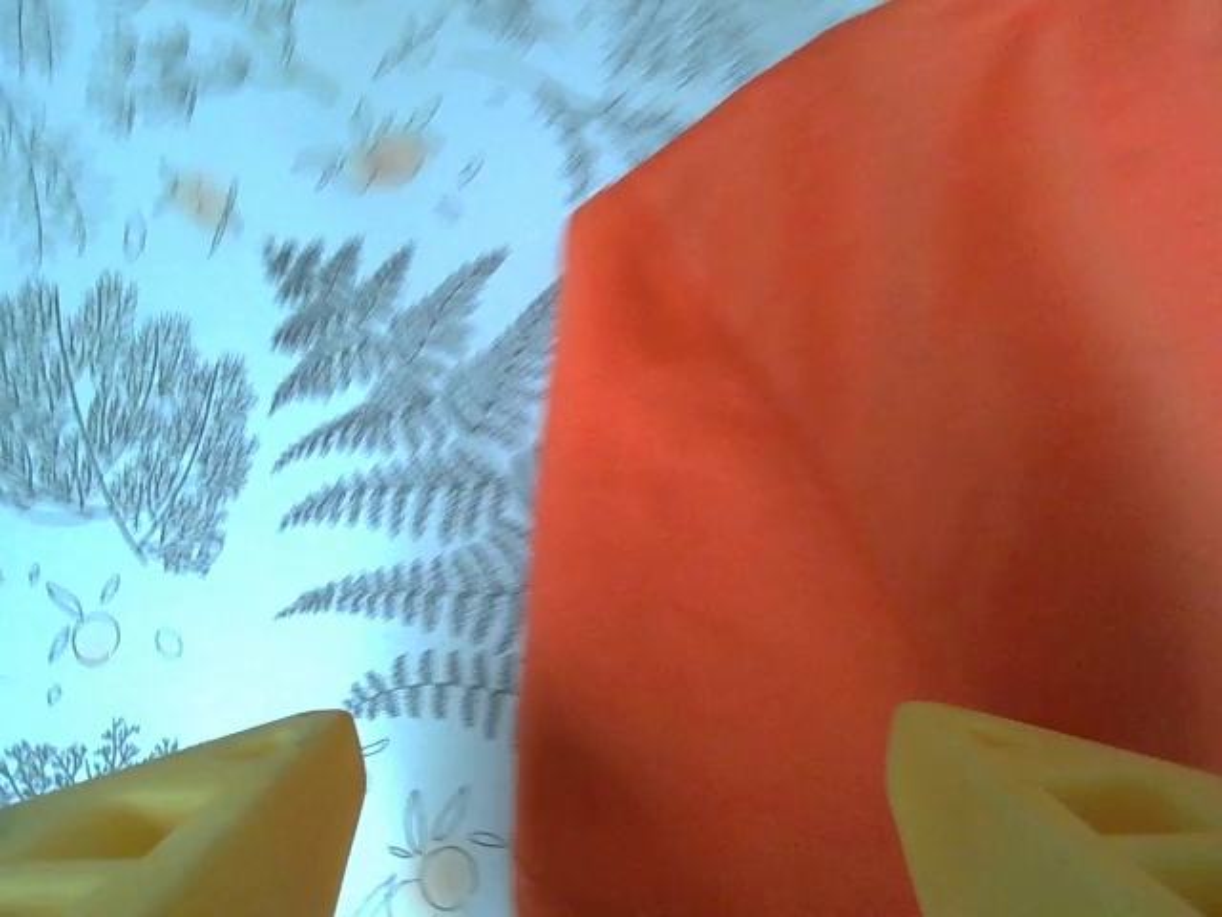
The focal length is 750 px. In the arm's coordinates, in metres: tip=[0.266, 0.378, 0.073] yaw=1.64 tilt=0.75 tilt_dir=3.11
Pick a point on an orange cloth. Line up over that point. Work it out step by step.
Orange cloth: at (884, 444)
Where the gripper would land: (600, 728)
Offset right in the image ~ 0.064 m
Offset up in the image ~ 0.058 m
Image right, in the arm's axes = (cos(yaw), sin(yaw)) = (cos(1.64), sin(1.64)) = (-0.069, 0.998)
Image up, in the arm's axes = (-sin(yaw), cos(yaw)) = (-0.998, -0.069)
Move = offset right * image right + offset up * image up = 0.064 * (-0.069, 0.998) + 0.058 * (-0.998, -0.069) = (-0.062, 0.060) m
New position = tip + move = (0.266, 0.378) + (-0.062, 0.060) = (0.204, 0.438) m
Distance to move = sqrt((-0.062)**2 + 0.060**2) = 0.086 m
Lined up before moving (within 0.02 m)? 0.086 >= 0.02, so no
